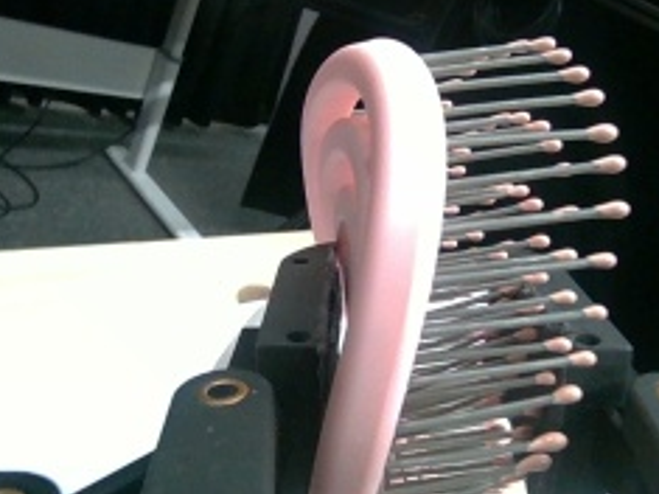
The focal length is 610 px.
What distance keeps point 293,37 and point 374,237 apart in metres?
2.444

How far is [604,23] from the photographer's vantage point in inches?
49.75

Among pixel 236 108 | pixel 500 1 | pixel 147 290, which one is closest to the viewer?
pixel 147 290

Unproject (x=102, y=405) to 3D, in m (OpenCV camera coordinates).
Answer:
(-0.107, 0.075, 0.291)

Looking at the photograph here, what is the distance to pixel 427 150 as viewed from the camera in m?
0.068

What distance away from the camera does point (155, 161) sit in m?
2.016

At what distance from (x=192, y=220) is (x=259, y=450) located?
178.3 centimetres

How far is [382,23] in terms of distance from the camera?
139.6cm

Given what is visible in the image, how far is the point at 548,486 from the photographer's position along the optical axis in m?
0.082

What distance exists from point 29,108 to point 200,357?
191.1 centimetres

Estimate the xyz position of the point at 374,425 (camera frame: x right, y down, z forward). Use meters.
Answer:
(0.005, 0.020, 0.068)

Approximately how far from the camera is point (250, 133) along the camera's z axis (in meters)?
2.545

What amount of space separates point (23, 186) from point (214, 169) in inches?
26.09

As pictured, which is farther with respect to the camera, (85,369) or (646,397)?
(85,369)

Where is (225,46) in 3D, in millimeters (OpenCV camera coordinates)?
(-369, -718, 2215)

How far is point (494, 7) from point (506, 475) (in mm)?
1525

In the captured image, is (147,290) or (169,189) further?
(169,189)

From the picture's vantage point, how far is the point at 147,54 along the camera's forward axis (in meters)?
1.720

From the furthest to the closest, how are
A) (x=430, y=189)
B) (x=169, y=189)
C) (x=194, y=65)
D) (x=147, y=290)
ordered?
(x=194, y=65) > (x=169, y=189) > (x=147, y=290) > (x=430, y=189)

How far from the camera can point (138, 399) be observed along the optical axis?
11.98 inches

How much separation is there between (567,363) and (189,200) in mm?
1886

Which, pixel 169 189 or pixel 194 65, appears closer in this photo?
pixel 169 189

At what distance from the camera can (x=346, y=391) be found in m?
0.069
